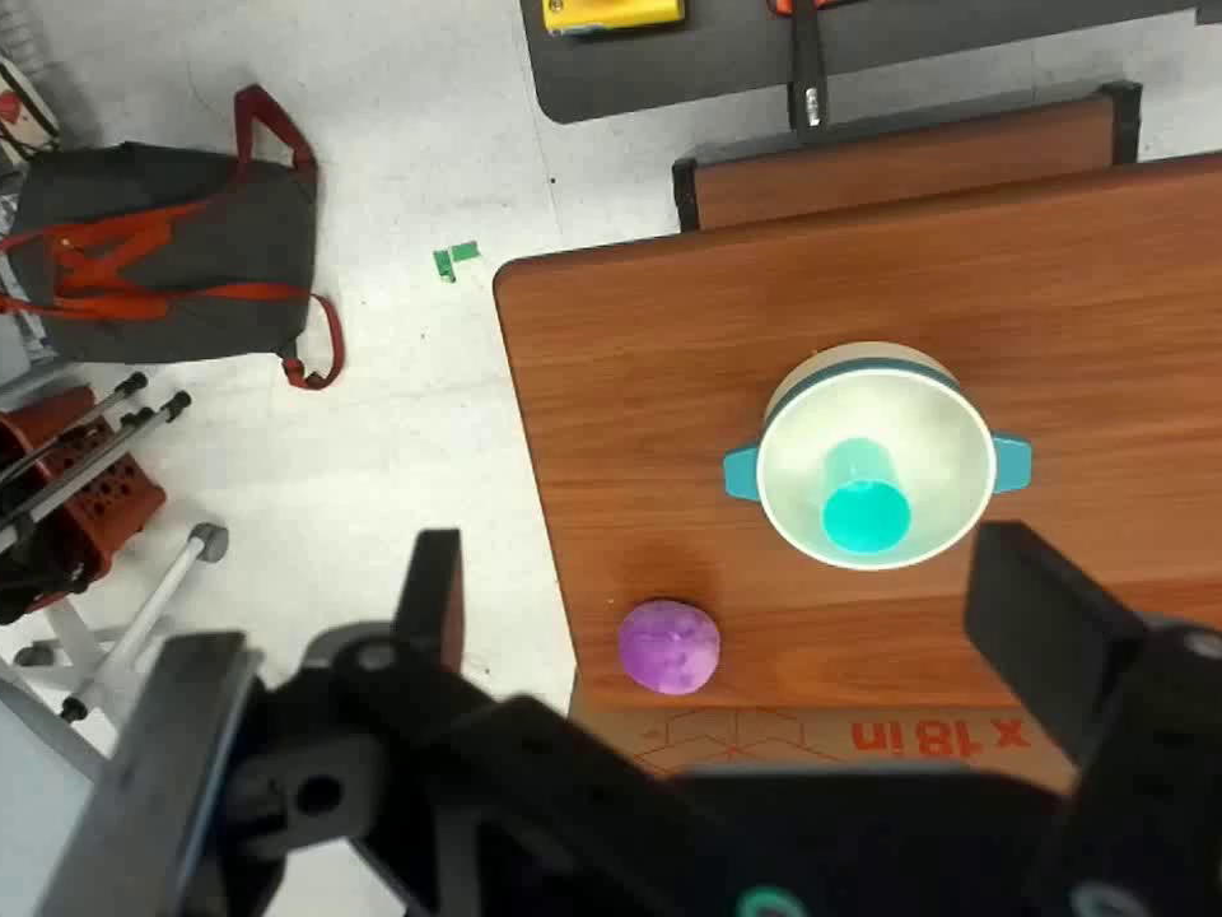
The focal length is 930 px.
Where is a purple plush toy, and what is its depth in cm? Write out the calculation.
Pixel: (668, 632)
Edges: (620, 646), (718, 646)
Apparent size = 718 - 620 = 98 px
Physical size ≈ 6.5 cm
Depth = focal length × physical size / apparent size = 930 × 6.5 / 98 = 61.7 cm
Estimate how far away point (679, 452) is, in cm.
61.1
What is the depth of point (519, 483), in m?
1.530
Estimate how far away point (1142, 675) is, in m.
0.110
